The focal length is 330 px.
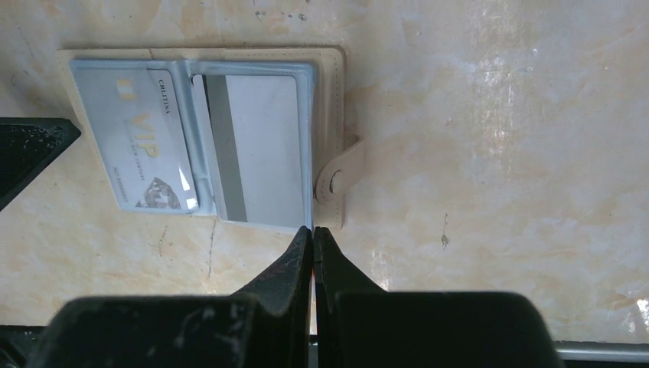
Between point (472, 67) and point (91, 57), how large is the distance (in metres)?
0.194

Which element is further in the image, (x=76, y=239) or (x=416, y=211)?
(x=76, y=239)

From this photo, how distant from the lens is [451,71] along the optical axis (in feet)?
0.496

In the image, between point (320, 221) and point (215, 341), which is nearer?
point (215, 341)

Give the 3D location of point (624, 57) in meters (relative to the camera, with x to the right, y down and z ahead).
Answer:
(0.125, -0.053, 0.136)

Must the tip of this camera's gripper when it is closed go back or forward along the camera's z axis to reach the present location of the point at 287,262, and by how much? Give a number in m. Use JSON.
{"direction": "back", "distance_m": 0.048}

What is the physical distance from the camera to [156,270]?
0.259 meters

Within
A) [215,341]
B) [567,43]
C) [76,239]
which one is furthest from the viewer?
[76,239]

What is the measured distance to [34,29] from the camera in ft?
0.598

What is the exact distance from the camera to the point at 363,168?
18.2cm

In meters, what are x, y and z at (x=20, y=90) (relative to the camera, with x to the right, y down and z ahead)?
(-0.189, -0.060, 0.203)

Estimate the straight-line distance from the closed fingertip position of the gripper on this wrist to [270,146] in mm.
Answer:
50

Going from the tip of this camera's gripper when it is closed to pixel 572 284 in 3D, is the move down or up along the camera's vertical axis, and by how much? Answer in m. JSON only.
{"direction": "down", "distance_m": 0.037}

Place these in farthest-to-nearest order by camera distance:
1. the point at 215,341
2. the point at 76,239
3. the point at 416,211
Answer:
the point at 76,239 > the point at 416,211 > the point at 215,341

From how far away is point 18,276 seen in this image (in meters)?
0.301

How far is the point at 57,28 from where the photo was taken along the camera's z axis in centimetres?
17.9

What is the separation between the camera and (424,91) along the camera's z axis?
0.518ft

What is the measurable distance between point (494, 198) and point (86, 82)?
0.223 m

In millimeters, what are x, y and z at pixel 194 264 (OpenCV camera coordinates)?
(-98, 59, 247)

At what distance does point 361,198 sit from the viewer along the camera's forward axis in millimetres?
192

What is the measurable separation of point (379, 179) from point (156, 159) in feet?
0.415

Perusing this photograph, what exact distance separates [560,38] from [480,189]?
0.076m

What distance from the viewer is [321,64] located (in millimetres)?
155

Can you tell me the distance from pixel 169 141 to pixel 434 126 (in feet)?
0.461

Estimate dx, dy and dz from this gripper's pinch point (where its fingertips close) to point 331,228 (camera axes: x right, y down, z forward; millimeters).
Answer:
(8, 6, 58)

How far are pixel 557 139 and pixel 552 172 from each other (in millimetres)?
17
